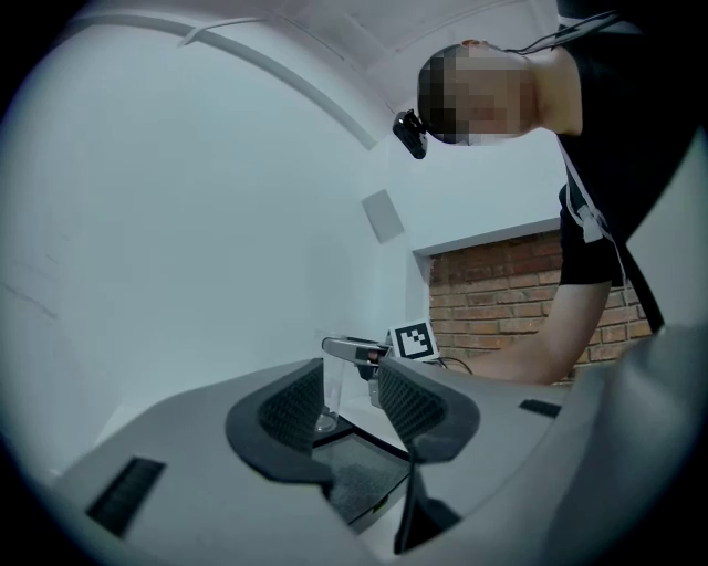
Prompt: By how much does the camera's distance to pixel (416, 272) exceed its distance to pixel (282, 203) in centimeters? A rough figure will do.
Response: 23 centimetres

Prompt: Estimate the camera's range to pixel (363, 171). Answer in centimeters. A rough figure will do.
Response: 81 centimetres

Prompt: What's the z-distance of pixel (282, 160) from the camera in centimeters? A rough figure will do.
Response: 50 centimetres

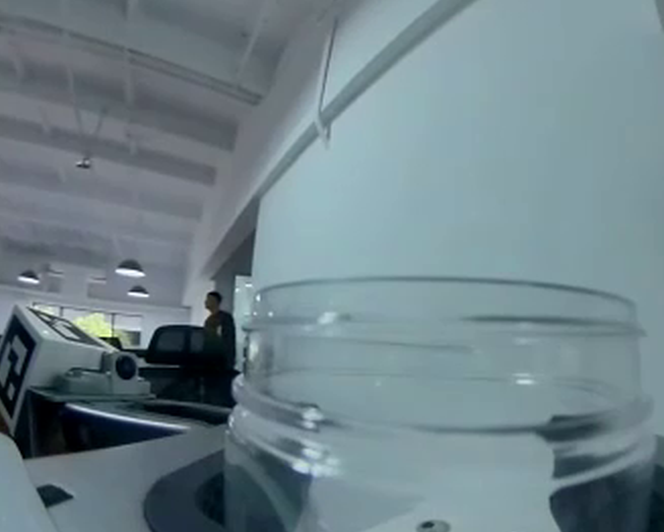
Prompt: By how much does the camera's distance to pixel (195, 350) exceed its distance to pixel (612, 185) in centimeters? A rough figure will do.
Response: 108 centimetres

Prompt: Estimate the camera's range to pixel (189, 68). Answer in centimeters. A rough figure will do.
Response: 248 centimetres

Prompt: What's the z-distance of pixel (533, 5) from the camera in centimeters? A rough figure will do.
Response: 50 centimetres

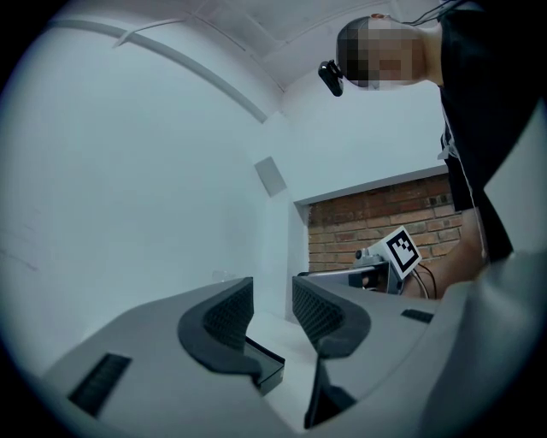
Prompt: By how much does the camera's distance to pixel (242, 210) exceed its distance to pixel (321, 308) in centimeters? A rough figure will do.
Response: 60 centimetres

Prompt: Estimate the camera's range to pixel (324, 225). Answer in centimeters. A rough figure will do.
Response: 76 centimetres

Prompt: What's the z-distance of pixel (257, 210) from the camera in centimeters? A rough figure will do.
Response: 76 centimetres

